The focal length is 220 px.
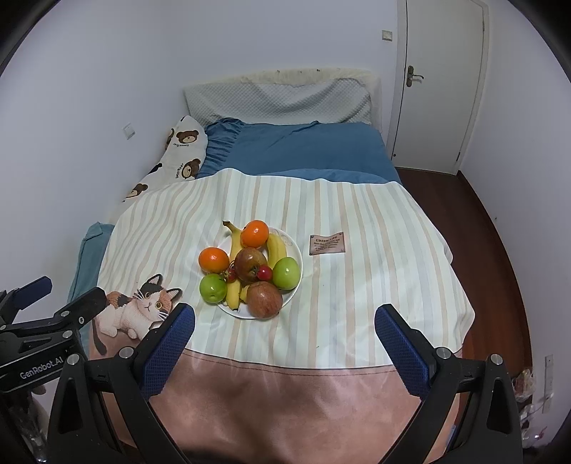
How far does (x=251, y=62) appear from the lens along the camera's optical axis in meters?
1.311

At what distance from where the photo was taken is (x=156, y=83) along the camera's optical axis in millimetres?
1106

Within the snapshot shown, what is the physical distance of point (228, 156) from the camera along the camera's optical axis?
4.908 ft

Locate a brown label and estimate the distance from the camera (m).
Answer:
[327, 245], 0.478 m

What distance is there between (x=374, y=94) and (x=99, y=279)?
2082mm

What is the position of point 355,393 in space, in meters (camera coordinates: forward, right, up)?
(0.298, 0.123, -0.252)

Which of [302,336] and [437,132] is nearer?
[302,336]

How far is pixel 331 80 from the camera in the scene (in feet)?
4.504

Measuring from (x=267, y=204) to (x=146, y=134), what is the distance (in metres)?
1.343

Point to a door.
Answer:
(439,81)

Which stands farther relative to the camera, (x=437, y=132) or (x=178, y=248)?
(x=437, y=132)

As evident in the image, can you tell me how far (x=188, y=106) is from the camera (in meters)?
1.546

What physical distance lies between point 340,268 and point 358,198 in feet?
0.728

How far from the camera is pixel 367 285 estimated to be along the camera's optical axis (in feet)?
1.324

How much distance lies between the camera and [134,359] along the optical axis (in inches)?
2.53

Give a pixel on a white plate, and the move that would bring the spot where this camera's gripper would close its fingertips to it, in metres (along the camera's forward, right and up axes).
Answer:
(294, 252), offset (0.350, 0.023, 0.023)

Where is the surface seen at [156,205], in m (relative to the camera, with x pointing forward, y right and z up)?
(0.595, -0.396, 0.125)

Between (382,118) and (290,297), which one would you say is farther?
(382,118)

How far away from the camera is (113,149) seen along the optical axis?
3.153ft

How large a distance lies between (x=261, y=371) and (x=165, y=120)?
1813mm
